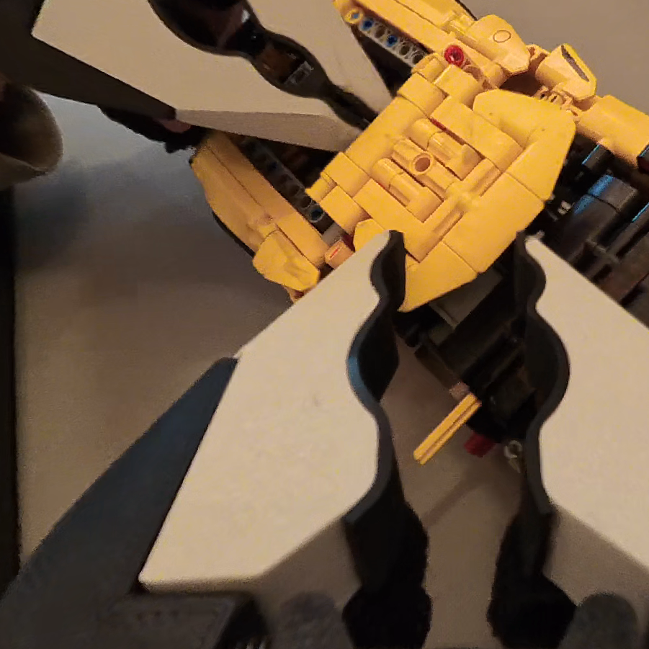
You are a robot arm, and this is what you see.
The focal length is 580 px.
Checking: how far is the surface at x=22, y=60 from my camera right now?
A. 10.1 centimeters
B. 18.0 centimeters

B. 18.0 centimeters

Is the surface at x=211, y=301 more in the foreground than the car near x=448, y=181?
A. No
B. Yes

A. No

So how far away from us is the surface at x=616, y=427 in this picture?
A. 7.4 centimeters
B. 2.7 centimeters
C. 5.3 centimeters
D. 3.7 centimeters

A. 7.4 centimeters

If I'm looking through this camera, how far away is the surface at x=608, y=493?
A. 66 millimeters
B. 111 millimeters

A. 66 millimeters

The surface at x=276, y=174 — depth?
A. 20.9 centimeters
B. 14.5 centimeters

A. 20.9 centimeters

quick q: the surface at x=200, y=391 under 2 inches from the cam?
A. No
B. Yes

A. No

